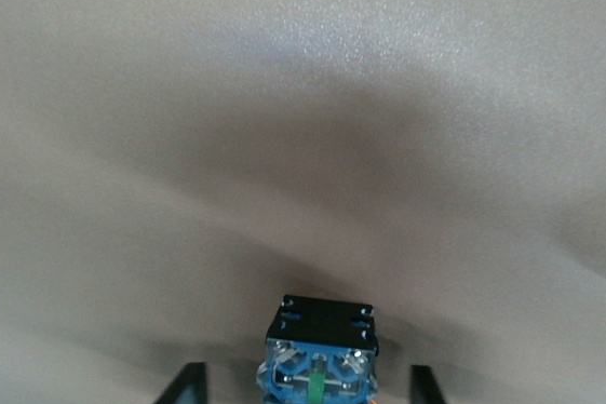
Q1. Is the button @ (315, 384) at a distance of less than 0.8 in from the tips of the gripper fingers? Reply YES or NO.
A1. NO

